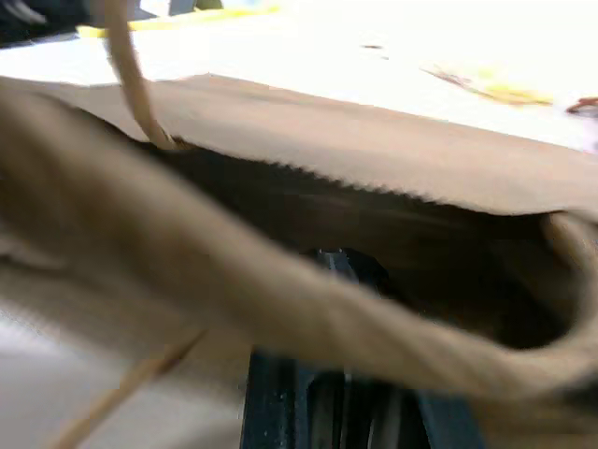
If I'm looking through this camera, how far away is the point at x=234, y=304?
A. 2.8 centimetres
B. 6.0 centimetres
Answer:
B. 6.0 centimetres
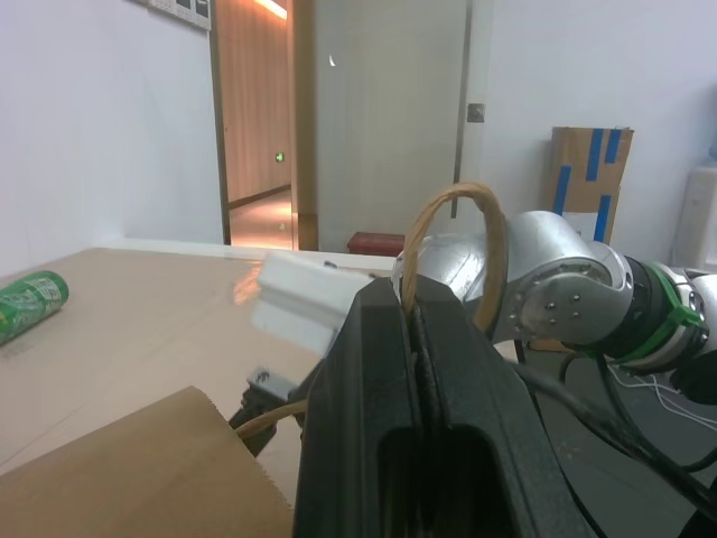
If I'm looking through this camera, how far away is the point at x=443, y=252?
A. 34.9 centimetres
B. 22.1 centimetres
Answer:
B. 22.1 centimetres
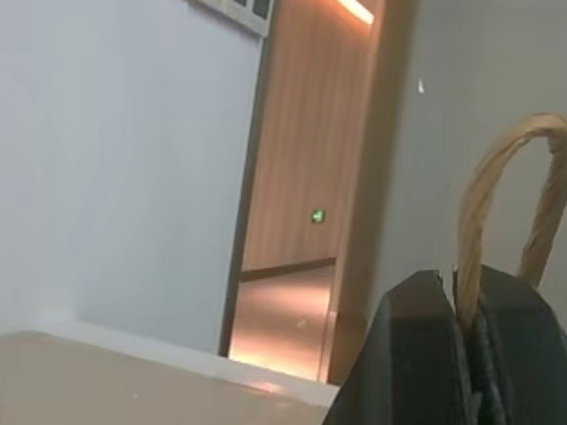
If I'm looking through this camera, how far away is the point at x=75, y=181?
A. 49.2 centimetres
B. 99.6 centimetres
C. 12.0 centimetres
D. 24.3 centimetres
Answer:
B. 99.6 centimetres
